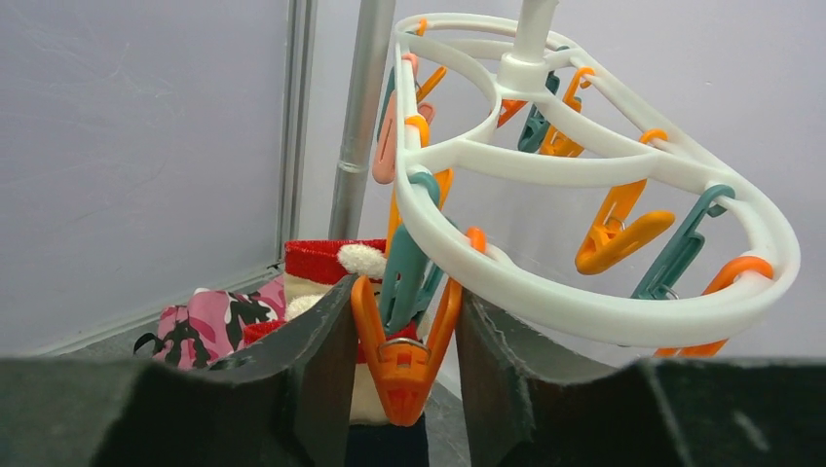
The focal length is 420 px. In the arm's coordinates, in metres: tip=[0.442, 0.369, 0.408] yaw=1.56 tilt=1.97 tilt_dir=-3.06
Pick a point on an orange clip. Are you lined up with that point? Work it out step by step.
Orange clip: pixel (401, 374)
Going straight down, the gripper lands at: (406, 282)
Error right in the image ≈ 0.002 m
Error up in the image ≈ -0.025 m
Image right, in the arm's axes = (cos(yaw), sin(yaw)) = (cos(1.56), sin(1.56)) = (0.011, 1.000)
Image up, in the arm's axes = (-sin(yaw), cos(yaw)) = (-1.000, 0.011)
Move = error right · image right + error up · image up = 0.002 · (0.011, 1.000) + (-0.025) · (-1.000, 0.011) = (0.025, 0.002) m
New position = tip + move = (0.442, 0.369) + (0.025, 0.002) = (0.467, 0.371) m
Distance to move = √(0.025² + 0.002²) = 0.025 m
Lined up (within 0.02 m)? 0.025 ≥ 0.02, so no
